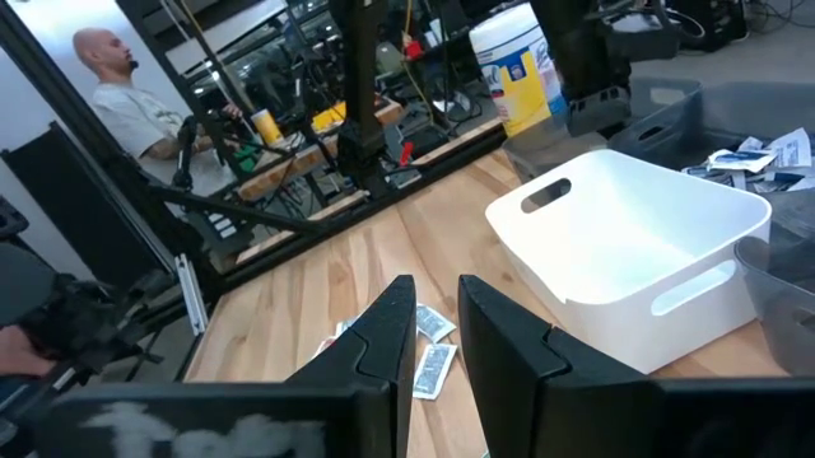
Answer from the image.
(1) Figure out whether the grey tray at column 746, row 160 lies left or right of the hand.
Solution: right
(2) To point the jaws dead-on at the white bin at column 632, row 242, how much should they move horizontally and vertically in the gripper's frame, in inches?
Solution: right by 8.0 in, down by 3.7 in
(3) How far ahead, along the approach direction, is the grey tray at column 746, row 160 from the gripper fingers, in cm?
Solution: 25.6 cm
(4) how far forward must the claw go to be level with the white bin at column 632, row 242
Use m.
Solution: 0.269 m
